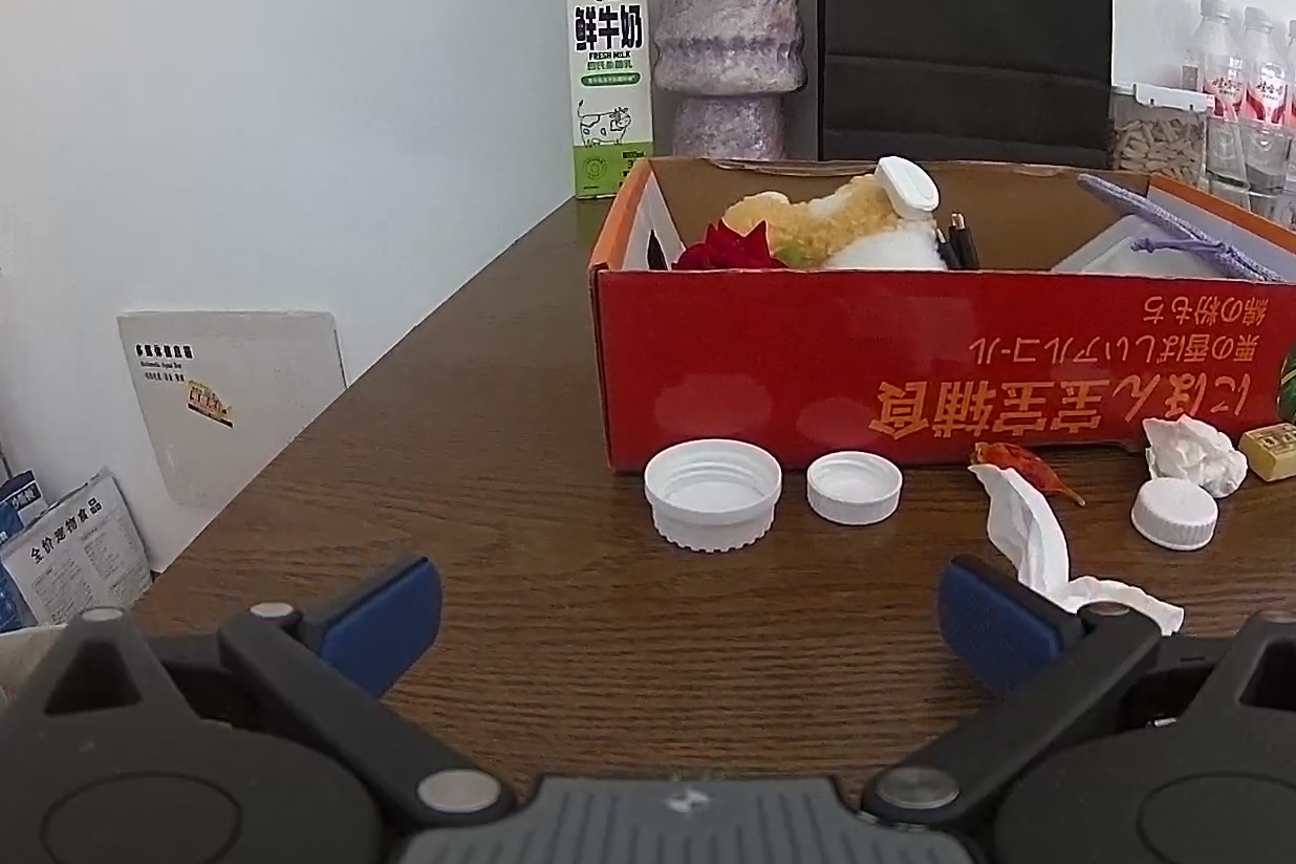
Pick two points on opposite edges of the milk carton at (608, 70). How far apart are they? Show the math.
Real size ≈ 6.8 cm
Endpoints: (571, 72), (649, 69)
Apparent size = √((649 - 571)² + (72 - 69)²) = 78 px
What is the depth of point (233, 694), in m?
0.079
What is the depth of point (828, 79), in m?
0.614
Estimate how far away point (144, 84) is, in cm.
80.0
